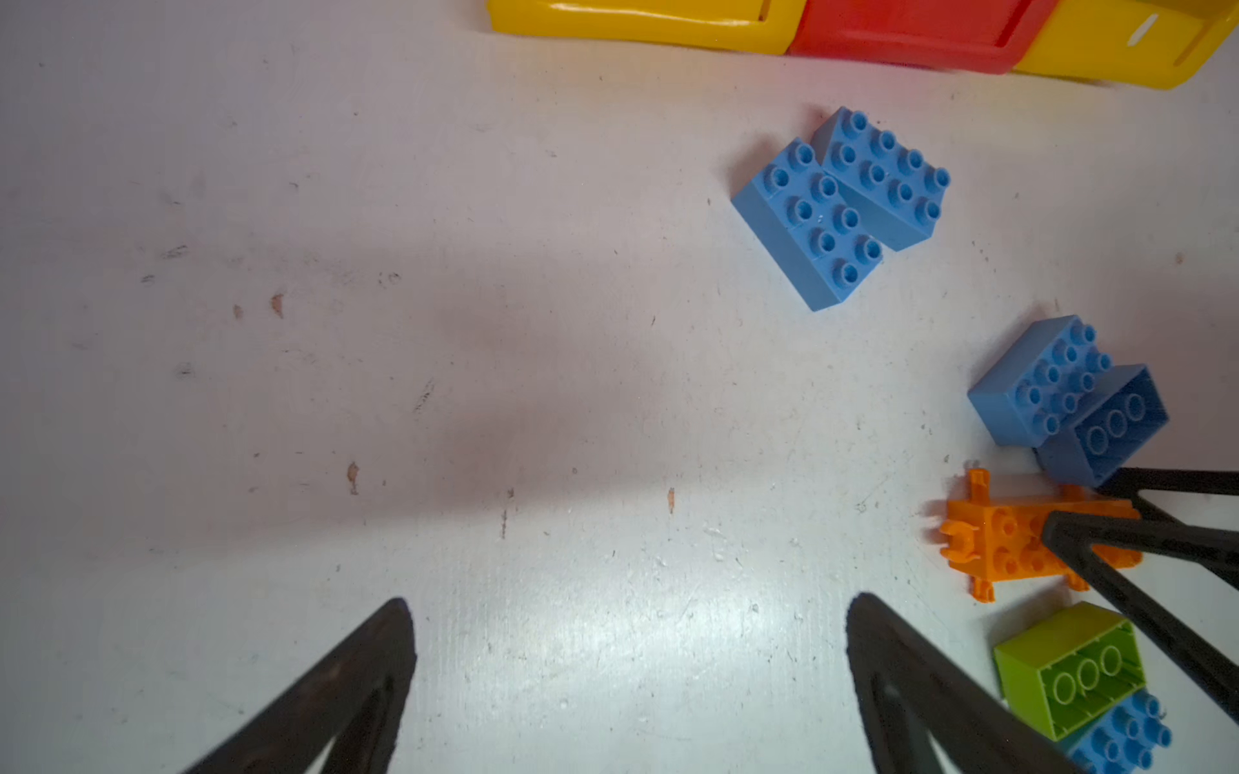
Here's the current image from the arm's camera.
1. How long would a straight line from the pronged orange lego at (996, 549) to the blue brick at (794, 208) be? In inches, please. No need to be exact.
7 in
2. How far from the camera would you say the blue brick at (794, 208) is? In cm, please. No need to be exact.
18 cm
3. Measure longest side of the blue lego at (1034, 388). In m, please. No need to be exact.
0.07 m
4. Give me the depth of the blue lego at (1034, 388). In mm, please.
207 mm
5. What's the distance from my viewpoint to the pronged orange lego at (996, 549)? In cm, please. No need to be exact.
20 cm
